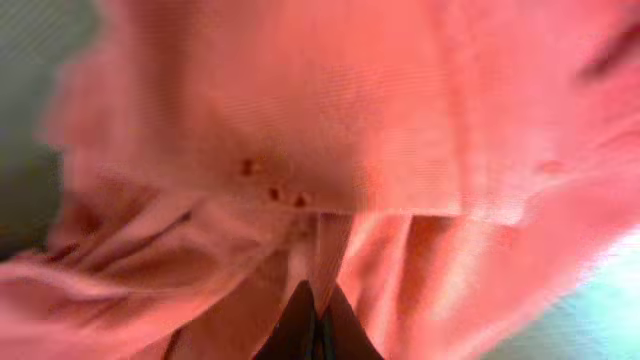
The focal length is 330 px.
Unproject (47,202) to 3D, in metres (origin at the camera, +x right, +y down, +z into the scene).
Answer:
(-0.130, 0.011, 0.155)

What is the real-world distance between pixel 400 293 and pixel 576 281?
0.196ft

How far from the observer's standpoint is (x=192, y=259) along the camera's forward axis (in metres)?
0.139

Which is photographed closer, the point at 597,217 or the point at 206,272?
the point at 597,217

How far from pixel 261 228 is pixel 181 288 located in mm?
49

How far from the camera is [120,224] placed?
13.5 centimetres

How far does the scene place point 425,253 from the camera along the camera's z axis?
0.117m

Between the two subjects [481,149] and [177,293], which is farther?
[177,293]

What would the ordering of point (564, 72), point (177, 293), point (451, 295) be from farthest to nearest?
point (177, 293), point (451, 295), point (564, 72)

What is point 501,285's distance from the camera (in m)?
0.118

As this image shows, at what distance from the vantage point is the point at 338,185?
4.39 inches

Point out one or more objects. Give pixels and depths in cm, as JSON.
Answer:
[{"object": "shirt", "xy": [320, 130], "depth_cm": 10.7}]

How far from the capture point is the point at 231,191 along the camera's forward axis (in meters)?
0.122

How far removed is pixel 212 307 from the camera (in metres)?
0.149

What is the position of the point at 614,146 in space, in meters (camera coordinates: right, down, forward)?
(0.088, -0.010, 0.095)

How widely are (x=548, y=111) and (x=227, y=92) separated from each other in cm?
10.1

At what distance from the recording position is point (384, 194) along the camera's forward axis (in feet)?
0.360

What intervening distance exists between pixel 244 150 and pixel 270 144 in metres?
0.010
